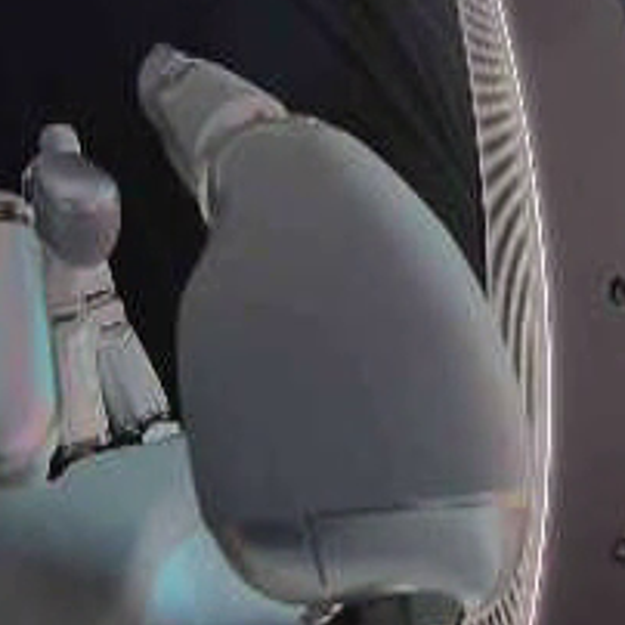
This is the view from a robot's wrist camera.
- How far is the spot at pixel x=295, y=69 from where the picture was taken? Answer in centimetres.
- It's roughly 93.0cm from the lens.
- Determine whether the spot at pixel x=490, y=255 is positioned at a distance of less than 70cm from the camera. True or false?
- False
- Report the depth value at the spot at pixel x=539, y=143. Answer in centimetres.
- The depth is 168.3cm.
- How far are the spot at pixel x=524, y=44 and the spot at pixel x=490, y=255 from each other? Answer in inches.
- I'd say 37.3in.
